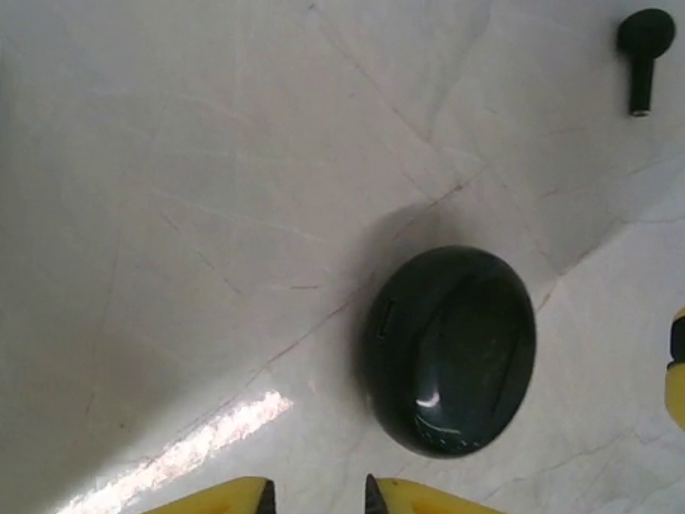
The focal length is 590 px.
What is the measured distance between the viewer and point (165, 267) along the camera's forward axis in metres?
0.104

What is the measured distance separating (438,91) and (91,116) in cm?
8.3

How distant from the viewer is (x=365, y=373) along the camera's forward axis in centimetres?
13.1

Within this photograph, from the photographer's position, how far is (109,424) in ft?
0.326

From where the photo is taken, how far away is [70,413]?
9.5 centimetres

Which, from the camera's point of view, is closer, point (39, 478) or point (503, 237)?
point (39, 478)

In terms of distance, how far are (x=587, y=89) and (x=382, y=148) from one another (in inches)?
3.49

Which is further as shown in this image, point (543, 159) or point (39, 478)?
point (543, 159)

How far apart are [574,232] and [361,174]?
0.091 metres

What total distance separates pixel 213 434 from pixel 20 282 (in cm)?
4.6

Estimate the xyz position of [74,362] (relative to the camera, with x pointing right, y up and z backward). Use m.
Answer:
(-0.044, -0.017, -0.095)

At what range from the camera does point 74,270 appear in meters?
0.094

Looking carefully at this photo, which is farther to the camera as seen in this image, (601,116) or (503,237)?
(601,116)

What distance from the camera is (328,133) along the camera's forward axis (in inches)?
4.90

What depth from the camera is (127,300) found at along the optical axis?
10.0cm

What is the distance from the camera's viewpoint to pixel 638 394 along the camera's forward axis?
23.1 centimetres

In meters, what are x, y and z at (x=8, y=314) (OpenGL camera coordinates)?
(-0.051, -0.009, -0.088)

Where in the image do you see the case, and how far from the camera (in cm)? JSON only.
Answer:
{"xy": [450, 351], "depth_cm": 12.5}
